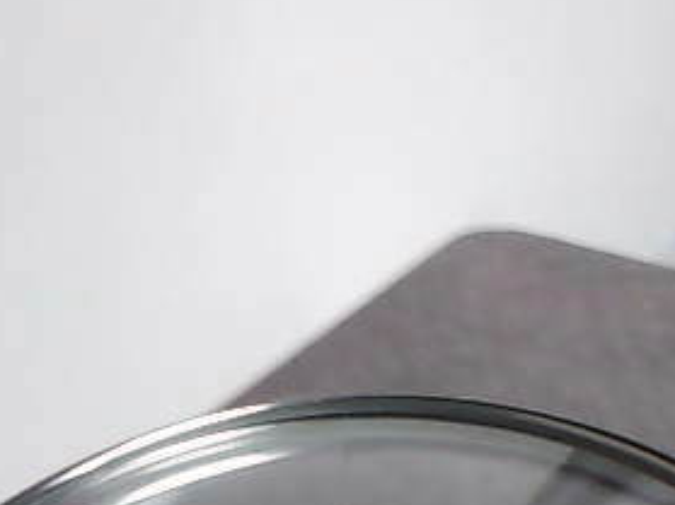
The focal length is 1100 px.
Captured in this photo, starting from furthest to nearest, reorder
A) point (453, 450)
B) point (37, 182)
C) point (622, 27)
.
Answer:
point (622, 27) > point (37, 182) > point (453, 450)

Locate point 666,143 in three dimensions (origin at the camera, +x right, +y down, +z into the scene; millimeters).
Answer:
(408, -134, 1377)

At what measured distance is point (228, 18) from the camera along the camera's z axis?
0.73 m

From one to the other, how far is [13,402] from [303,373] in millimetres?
248

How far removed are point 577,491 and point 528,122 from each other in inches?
36.56

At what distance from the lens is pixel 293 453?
0.19 m

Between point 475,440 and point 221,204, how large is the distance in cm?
59.1

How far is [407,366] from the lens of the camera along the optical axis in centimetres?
83.6

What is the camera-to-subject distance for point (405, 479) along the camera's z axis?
0.618 feet

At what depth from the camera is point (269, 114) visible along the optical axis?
0.79 metres

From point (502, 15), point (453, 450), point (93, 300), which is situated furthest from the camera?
point (502, 15)

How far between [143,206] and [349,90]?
21.5cm

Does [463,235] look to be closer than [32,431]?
No

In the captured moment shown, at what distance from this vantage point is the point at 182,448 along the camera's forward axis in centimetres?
18.9

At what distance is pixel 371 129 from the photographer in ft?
2.90

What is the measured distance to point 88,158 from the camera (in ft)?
2.19

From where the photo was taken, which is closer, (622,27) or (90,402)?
(90,402)

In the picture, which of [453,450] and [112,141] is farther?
[112,141]

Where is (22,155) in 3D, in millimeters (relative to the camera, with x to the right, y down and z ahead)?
(-177, -54, 629)

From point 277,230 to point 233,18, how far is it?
16.4 cm

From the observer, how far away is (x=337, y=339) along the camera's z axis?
0.88m

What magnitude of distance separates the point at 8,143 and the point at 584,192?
0.76 m

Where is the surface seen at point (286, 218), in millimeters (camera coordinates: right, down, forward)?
(-38, -25, 828)
